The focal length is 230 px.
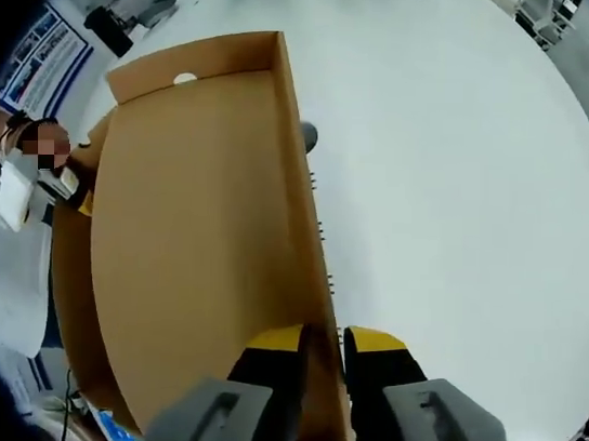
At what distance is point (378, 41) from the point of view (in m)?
0.203

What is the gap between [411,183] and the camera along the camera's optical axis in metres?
0.168

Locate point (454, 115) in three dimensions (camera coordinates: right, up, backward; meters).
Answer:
(0.157, 0.108, -0.169)

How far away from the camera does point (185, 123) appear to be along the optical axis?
0.500 feet

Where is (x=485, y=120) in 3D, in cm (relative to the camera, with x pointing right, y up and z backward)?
(19.9, 10.9, -16.1)

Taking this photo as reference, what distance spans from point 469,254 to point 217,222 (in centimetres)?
19.4

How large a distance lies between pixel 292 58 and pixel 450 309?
302 millimetres

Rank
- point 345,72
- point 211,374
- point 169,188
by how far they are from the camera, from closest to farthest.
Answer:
point 211,374, point 169,188, point 345,72

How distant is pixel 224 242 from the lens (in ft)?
0.445

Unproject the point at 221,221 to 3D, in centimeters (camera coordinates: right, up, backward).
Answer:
(-4.6, 0.0, -13.8)

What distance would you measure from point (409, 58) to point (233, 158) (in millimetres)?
230

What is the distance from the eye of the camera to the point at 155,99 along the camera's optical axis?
0.160m

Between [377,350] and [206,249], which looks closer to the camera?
[377,350]

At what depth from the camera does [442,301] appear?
0.145 metres

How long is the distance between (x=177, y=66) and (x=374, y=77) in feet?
0.634

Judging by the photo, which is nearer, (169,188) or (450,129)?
(169,188)

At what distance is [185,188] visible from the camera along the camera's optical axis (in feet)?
0.462

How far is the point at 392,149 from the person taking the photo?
0.176 m

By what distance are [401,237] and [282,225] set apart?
0.093 meters

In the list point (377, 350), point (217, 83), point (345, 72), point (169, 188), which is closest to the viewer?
point (377, 350)

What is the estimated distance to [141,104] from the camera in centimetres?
15.9

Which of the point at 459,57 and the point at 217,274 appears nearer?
the point at 217,274

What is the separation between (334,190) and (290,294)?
8.9 centimetres
